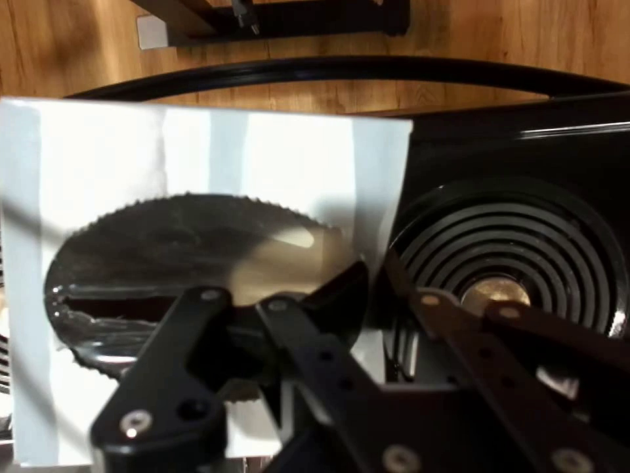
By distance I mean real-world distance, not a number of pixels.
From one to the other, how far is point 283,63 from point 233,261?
37.0 centimetres

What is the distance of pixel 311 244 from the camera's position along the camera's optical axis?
15.1 centimetres

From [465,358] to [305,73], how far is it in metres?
0.422

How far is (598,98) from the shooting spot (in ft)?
1.318

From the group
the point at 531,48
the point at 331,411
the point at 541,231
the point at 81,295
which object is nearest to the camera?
the point at 331,411

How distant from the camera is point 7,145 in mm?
135

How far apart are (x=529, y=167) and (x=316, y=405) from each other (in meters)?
0.385

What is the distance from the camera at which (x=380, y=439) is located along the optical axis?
0.073 m

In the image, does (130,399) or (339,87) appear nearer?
(130,399)

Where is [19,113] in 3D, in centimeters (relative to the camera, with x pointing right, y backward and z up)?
(-8.5, -13.3, 3.5)

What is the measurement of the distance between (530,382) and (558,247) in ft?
1.229

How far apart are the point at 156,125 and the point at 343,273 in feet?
0.234

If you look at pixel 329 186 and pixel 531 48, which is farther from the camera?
pixel 531 48

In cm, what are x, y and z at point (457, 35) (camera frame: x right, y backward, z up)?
(36.0, -124.5, 50.8)

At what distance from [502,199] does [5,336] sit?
0.476 m

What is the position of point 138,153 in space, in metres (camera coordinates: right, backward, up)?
(-0.052, -0.139, 0.025)

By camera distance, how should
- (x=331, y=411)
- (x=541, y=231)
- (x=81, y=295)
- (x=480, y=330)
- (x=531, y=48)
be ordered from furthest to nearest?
(x=531, y=48) → (x=541, y=231) → (x=81, y=295) → (x=480, y=330) → (x=331, y=411)

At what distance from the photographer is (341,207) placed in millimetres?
151

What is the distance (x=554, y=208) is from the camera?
1.395ft

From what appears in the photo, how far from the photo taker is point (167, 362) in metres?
0.099

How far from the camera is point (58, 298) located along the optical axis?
0.463ft

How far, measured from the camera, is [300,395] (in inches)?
3.71

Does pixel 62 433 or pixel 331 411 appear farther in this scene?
pixel 62 433
